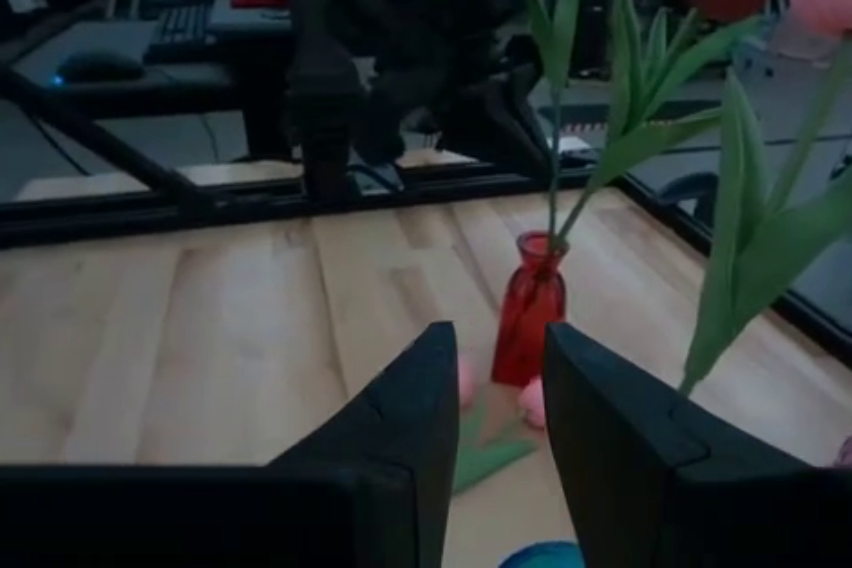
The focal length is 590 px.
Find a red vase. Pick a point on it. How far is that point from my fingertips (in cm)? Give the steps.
Where the fingertips would meet: at (505, 344), depth ≈ 10.9 cm
Red vase: at (534, 306), depth ≈ 41.0 cm
Ahead = object depth - fingertip depth = 41.0 - 10.9 = 30.1 cm
Right of the fingertips ≈ 4.9 cm
Down from the fingertips ≈ 2.5 cm
Distance = sqrt(ahead^2 + right^2 + down^2) = sqrt(30.1^2 + 4.9^2 + 2.5^2) = 30.6 cm
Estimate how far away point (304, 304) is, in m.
0.51
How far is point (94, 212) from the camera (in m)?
0.62
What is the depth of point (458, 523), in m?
0.34
